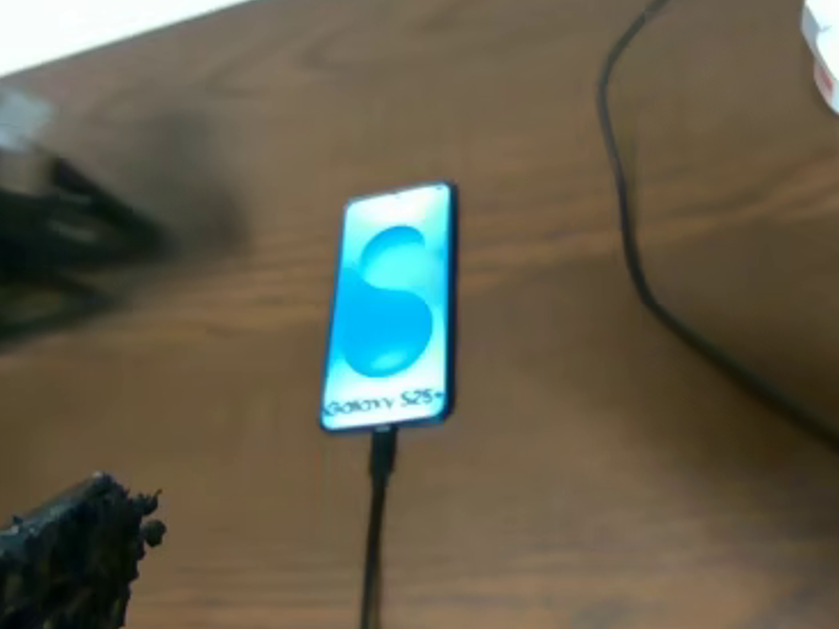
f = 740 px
is the phone more right than the gripper fingers
[a] Yes
[b] No
Answer: [b]
At what distance from the camera does the phone appear?
[a] 241 millimeters
[b] 420 millimeters
Answer: [b]
